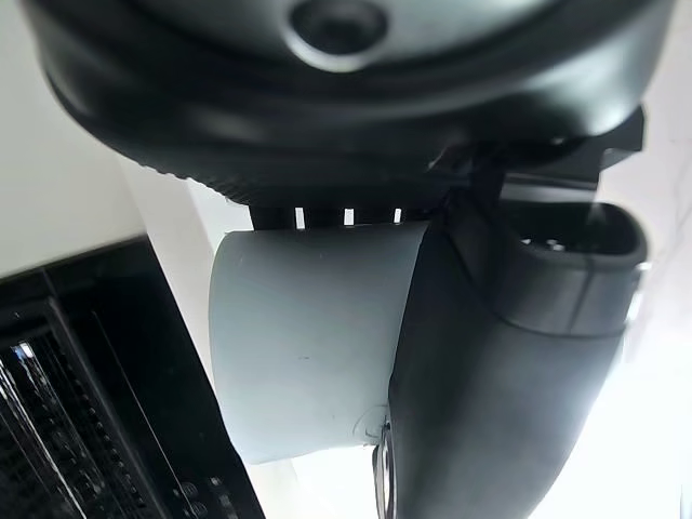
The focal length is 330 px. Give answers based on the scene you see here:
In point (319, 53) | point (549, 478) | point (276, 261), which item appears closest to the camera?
point (319, 53)

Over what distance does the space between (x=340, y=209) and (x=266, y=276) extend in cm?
3.5

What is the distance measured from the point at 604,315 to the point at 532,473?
3.6 cm

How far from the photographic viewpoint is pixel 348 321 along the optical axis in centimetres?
8.4

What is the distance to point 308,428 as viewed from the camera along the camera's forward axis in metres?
0.088

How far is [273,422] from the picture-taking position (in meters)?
0.087

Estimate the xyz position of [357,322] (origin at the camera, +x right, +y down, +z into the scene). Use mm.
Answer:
(-1, 13, 84)

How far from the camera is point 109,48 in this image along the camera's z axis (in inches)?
1.58

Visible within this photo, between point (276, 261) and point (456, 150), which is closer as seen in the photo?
point (456, 150)

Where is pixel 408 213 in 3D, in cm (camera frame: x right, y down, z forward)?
(1.6, -2.0, 11.1)

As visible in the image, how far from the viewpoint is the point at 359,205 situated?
10.6 cm

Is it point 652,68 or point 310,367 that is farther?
point 310,367

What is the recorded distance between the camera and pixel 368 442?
0.291 feet

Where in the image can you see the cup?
(304, 336)

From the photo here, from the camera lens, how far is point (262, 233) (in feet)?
0.316

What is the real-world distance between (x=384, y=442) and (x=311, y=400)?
0.073ft

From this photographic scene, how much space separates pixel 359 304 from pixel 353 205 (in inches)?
1.45

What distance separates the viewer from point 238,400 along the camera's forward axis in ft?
0.279
